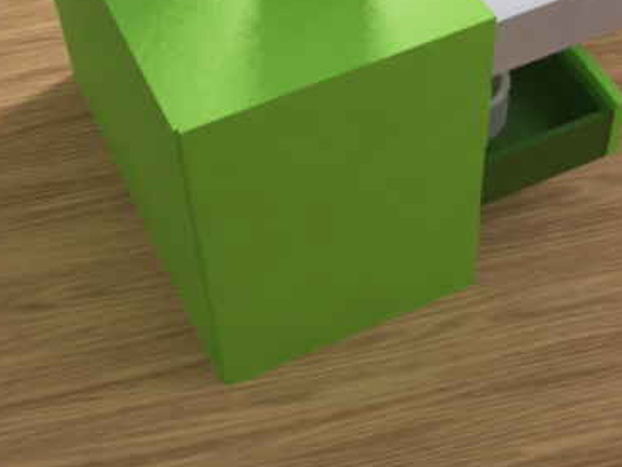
How far does the surface at (393, 37) lie from the point of view of this shot? I need it in centimetres.
Answer:
103 centimetres
Estimate the distance between the camera and the surface at (272, 41). I need it in centimetres.
Answer:
103 centimetres
So how far is the surface at (393, 37) from the surface at (408, 273)? I need it in centimetres.
Answer:
31 centimetres
What's the depth of the surface at (351, 302) in this frame? I need it in centimetres.
Answer:
126 centimetres
